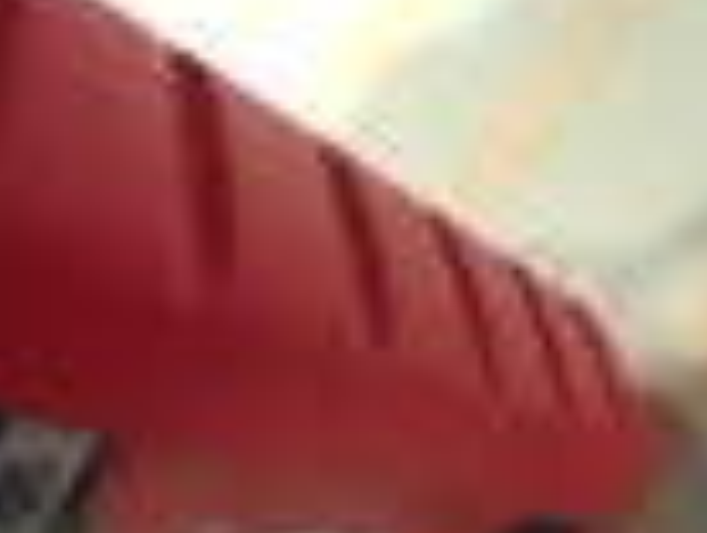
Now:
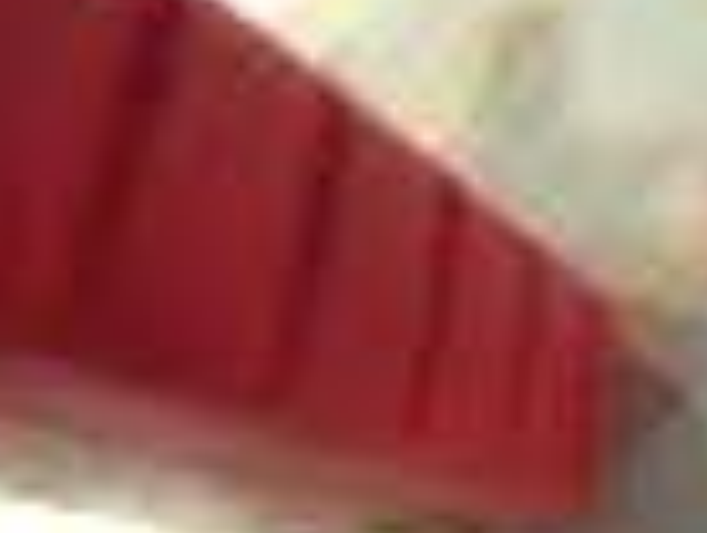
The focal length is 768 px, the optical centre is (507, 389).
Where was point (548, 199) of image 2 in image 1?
hidden
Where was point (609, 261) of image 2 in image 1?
hidden
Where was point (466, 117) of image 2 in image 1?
hidden
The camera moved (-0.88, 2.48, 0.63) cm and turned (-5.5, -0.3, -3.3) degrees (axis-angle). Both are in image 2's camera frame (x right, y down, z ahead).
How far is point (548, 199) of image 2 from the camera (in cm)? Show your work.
In image 1: hidden, so can't triangulate
Estimated depth ≈ 14.4 cm
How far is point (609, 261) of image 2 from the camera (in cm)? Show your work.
In image 1: hidden, so can't triangulate
Estimated depth ≈ 13.5 cm
